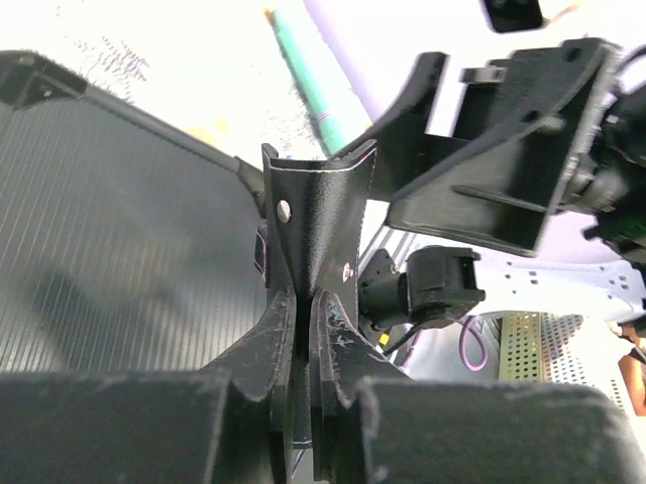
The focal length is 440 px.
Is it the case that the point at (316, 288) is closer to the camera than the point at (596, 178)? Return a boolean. True
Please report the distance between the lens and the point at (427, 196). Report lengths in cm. Approx. 19.4 cm.
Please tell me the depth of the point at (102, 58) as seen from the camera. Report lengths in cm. Approx. 38.8 cm.
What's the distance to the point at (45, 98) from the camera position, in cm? Approx. 23.6 cm.
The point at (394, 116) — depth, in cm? Approx. 27.2 cm.
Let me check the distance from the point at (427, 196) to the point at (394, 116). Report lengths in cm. Approx. 9.8 cm.
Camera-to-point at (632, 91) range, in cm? Approx. 25.5 cm.
